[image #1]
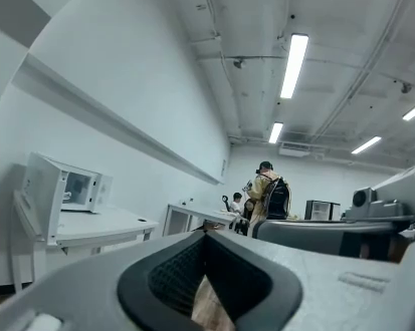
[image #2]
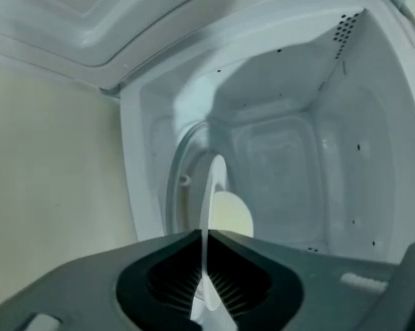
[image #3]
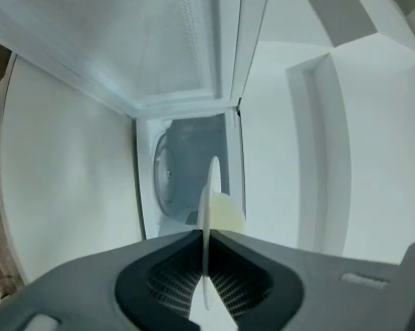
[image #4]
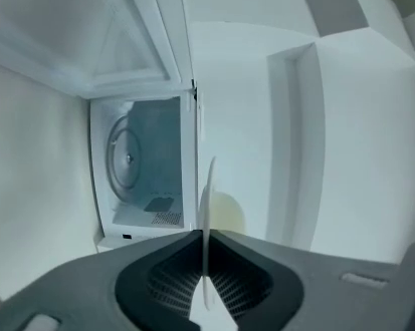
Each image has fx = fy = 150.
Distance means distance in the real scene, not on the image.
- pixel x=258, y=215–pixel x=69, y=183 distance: 2.3ft.
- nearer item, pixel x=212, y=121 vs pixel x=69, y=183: Pixel x=69, y=183.
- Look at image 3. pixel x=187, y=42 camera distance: 0.4ft.
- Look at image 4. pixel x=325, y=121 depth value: 1.5ft.
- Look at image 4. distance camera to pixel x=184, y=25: 0.3ft.
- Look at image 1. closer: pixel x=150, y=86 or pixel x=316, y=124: Pixel x=150, y=86.
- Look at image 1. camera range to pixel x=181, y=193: 8.7ft.
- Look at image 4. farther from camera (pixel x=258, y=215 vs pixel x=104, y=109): Pixel x=258, y=215.
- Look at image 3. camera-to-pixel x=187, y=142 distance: 1.9ft.
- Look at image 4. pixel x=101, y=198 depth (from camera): 1.0ft.
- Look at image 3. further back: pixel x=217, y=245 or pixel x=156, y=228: Pixel x=156, y=228.
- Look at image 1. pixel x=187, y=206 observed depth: 8.6ft.
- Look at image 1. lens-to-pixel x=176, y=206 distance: 7.4ft.
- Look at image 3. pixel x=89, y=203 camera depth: 0.7ft.
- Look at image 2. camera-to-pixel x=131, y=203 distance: 0.4ft.
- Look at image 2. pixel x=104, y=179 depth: 0.4ft.
